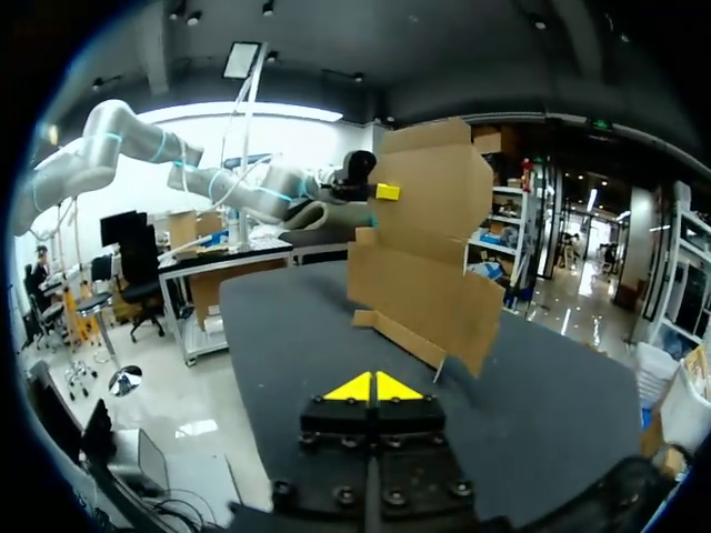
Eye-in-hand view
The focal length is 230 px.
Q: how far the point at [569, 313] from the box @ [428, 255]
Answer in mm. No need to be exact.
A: 3390
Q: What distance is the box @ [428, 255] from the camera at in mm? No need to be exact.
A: 352
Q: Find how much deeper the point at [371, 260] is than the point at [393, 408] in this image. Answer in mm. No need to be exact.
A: 377
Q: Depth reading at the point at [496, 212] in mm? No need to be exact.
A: 2474
